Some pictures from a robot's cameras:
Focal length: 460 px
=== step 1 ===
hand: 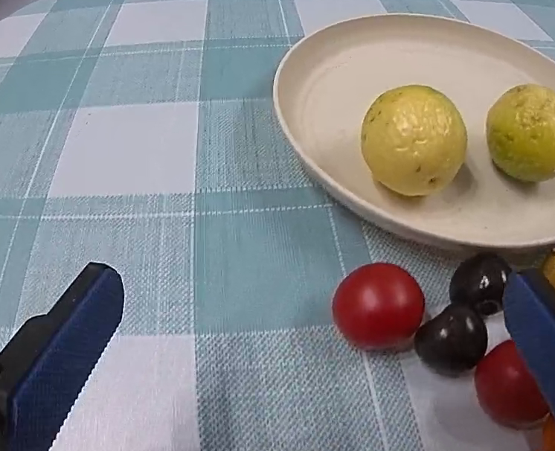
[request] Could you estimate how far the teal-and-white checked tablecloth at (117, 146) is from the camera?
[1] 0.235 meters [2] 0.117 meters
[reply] [1] 0.235 meters
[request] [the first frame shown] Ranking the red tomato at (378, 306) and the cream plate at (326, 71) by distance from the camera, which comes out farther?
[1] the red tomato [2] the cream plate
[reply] [2] the cream plate
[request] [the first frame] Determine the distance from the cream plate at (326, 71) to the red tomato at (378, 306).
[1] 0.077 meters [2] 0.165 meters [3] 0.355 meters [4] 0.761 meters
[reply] [2] 0.165 meters
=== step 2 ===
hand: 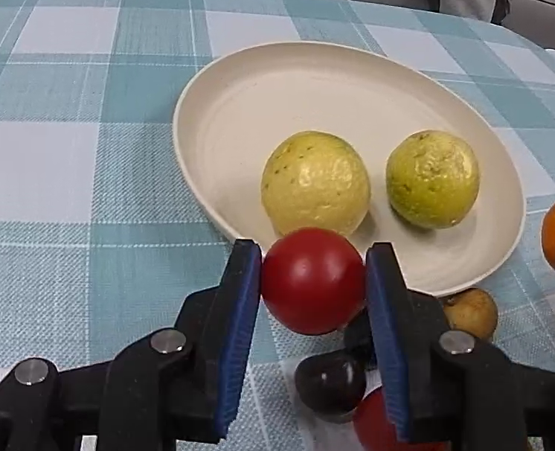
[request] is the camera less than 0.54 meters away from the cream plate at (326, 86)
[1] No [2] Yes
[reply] [2] Yes
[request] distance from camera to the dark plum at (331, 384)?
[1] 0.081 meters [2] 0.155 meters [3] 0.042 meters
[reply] [2] 0.155 meters
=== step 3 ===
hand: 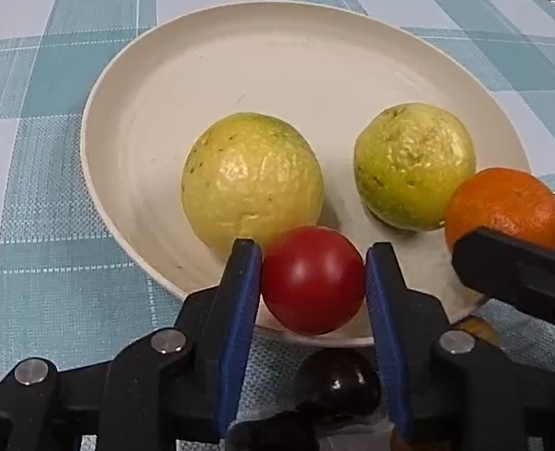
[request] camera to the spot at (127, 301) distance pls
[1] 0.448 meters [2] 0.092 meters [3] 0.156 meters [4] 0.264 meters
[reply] [3] 0.156 meters
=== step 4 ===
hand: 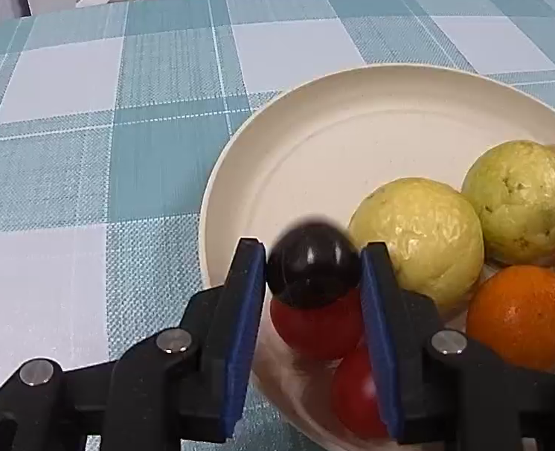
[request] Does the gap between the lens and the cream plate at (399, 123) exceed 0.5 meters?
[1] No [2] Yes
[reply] [1] No
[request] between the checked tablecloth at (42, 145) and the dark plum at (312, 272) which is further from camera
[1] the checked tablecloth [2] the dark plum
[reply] [1] the checked tablecloth
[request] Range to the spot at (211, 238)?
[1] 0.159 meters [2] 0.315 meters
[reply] [1] 0.159 meters
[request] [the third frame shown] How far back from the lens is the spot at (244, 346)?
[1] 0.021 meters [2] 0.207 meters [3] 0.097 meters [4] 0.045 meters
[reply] [3] 0.097 meters
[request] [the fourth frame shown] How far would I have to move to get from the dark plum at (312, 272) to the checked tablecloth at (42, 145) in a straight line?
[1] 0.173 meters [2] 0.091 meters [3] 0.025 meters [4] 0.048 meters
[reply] [1] 0.173 meters
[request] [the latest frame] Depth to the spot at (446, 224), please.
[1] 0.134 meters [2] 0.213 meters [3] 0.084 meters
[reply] [1] 0.134 meters
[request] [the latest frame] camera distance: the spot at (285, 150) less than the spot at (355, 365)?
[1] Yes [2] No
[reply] [2] No
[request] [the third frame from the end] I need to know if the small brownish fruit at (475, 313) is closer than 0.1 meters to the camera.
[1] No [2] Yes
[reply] [1] No
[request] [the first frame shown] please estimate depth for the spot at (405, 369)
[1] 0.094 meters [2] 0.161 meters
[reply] [2] 0.161 meters
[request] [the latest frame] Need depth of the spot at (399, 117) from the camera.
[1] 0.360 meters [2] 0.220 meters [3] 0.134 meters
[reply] [2] 0.220 meters
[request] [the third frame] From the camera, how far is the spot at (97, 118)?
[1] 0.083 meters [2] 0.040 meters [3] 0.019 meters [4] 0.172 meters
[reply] [4] 0.172 meters
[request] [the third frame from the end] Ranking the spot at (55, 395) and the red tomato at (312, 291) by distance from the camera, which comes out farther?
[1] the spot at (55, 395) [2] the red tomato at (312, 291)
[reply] [2] the red tomato at (312, 291)
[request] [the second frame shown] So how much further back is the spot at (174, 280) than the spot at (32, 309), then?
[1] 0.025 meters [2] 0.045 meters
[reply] [1] 0.025 meters
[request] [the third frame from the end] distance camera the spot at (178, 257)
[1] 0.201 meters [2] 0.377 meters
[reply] [1] 0.201 meters
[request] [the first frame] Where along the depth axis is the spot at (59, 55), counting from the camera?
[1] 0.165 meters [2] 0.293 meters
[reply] [2] 0.293 meters
